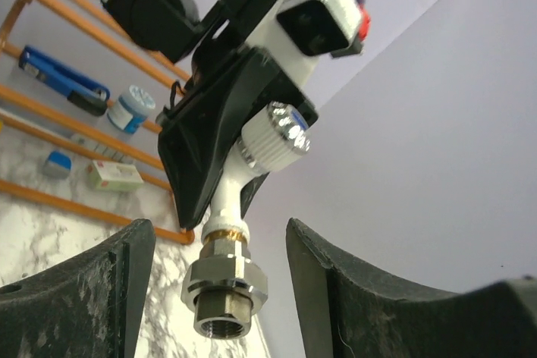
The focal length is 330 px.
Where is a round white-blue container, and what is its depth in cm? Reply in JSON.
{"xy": [130, 102], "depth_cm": 59.4}
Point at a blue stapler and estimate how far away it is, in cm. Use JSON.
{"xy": [63, 72], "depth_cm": 55.4}
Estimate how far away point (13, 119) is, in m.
0.617
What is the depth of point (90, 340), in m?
0.083
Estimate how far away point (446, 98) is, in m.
0.703
